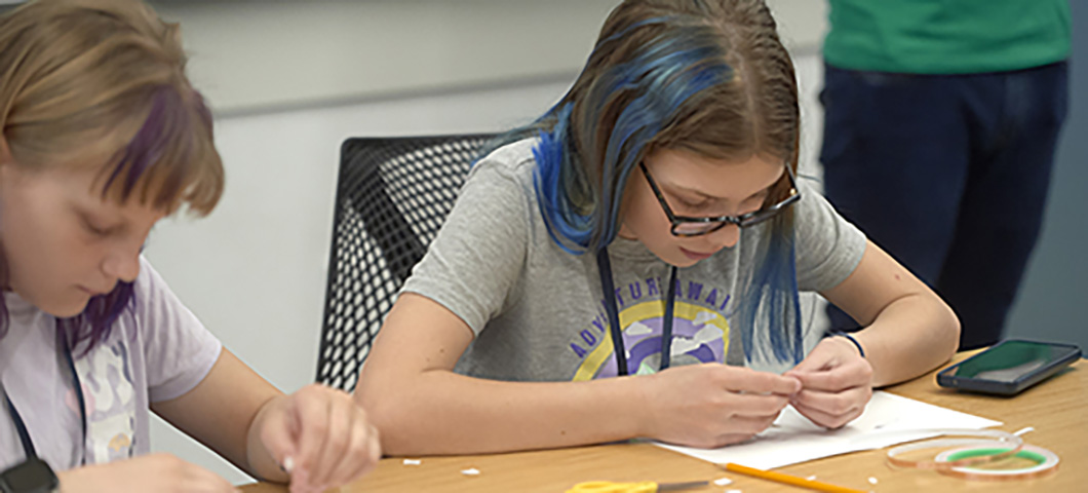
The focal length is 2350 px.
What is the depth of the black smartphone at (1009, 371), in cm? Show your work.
Edge pixels: (936, 380), (1081, 352)
Real size parallel to the image plane ≈ 14.9 cm
Size in the image = √((1081 - 936)² + (380 - 352)²) = 148 px
Depth = focal length × real size / size in the image = 2350 × 14.9 / 148 = 236.6 cm
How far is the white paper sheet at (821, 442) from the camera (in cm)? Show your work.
Edge pixels: (656, 445), (1001, 423)
Real size parallel to the image plane ≈ 32.3 cm
Size in the image = √((1001 - 656)² + (445 - 423)²) = 346 px
Depth = focal length × real size / size in the image = 2350 × 32.3 / 346 = 219.4 cm
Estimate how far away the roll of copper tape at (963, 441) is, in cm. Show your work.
Edge pixels: (889, 450), (1021, 449)
Real size parallel to the image plane ≈ 11.9 cm
Size in the image = √((1021 - 889)² + (450 - 449)²) = 132 px
Depth = focal length × real size / size in the image = 2350 × 11.9 / 132 = 211.9 cm
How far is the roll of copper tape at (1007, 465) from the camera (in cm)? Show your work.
Edge pixels: (936, 461), (1057, 455)
Real size parallel to the image plane ≈ 10.7 cm
Size in the image = √((1057 - 936)² + (461 - 455)²) = 121 px
Depth = focal length × real size / size in the image = 2350 × 10.7 / 121 = 207.8 cm
